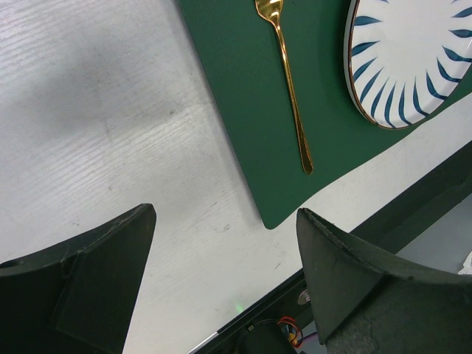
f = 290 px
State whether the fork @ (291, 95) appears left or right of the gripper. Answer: right
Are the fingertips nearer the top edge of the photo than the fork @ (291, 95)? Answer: no
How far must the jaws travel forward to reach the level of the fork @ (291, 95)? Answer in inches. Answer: 5.4
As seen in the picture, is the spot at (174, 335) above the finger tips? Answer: no
